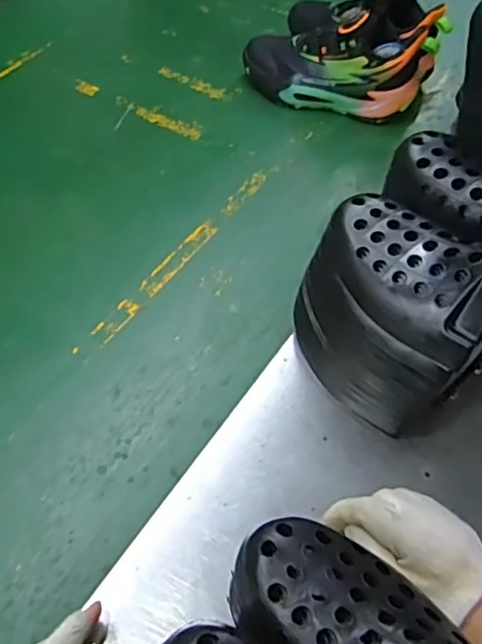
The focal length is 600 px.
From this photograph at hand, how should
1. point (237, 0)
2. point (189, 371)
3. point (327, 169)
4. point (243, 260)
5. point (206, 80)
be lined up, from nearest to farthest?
point (189, 371), point (243, 260), point (327, 169), point (206, 80), point (237, 0)

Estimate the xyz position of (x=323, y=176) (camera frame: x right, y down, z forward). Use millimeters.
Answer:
(99, -190, 780)

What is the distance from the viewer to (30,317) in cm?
60.3

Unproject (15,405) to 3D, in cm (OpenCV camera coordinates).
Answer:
(-21.5, 7.7, 54.1)

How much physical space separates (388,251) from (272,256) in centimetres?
23.0

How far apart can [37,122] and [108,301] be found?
35.0 centimetres

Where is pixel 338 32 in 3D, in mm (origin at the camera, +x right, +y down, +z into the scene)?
(120, -381, 790)

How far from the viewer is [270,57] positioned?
2.769ft

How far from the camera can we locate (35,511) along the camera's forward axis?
0.492 m

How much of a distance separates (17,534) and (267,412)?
9.23 inches

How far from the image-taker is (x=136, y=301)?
634 millimetres

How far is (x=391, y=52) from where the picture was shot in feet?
2.562

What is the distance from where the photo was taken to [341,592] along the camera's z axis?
1.124 feet

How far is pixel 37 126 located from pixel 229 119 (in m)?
0.271

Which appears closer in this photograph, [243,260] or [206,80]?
[243,260]

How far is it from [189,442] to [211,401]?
48 mm

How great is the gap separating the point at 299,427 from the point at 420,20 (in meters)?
0.595

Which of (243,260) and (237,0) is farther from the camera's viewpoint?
(237,0)

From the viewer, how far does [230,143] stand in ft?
2.632

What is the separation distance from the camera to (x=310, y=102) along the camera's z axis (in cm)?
85.0

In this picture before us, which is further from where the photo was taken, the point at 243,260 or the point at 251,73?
the point at 251,73

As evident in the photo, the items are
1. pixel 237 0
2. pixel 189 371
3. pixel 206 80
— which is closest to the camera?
pixel 189 371

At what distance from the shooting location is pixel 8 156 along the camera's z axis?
2.501 feet
